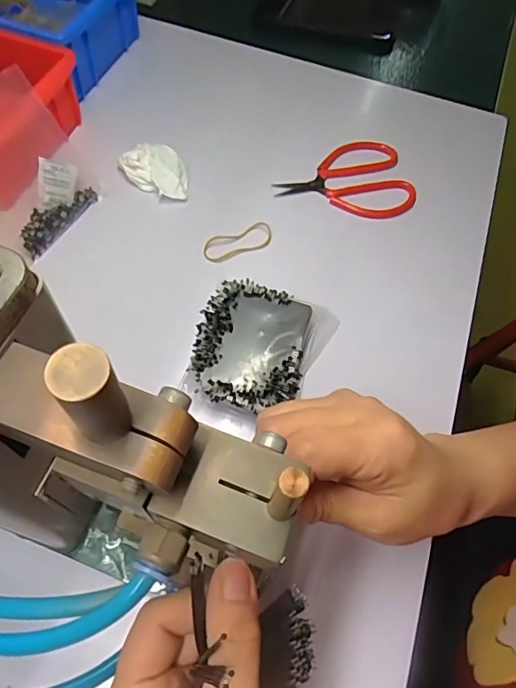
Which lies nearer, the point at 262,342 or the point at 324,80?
the point at 262,342

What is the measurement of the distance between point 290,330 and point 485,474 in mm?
144

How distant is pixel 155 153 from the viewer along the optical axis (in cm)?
40.3

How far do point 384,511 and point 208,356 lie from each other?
5.77 inches

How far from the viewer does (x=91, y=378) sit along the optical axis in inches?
4.17

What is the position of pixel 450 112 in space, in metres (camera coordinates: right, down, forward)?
(0.188, -0.226, 0.488)

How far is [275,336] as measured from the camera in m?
0.331

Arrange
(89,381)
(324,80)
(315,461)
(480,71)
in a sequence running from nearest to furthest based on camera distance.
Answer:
(89,381), (315,461), (324,80), (480,71)

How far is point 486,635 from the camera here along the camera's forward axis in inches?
13.89

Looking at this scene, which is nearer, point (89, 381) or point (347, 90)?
point (89, 381)

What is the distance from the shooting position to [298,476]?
0.395ft

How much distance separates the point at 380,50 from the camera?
0.573m

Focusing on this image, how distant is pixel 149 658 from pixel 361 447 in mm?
117

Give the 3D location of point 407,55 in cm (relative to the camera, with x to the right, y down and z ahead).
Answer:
(16.7, -32.3, 56.0)

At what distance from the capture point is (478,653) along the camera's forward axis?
1.116 ft

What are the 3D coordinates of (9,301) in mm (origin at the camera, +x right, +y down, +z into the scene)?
(-67, -11, 135)

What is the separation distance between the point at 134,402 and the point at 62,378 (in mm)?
32

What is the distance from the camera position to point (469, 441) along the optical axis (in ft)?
0.978

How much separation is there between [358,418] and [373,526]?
49 millimetres

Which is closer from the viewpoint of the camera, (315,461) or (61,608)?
(61,608)

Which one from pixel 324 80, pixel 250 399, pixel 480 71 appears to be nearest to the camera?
pixel 250 399

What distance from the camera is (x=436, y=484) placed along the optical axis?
0.227 metres

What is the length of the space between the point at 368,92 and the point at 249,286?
0.294 meters
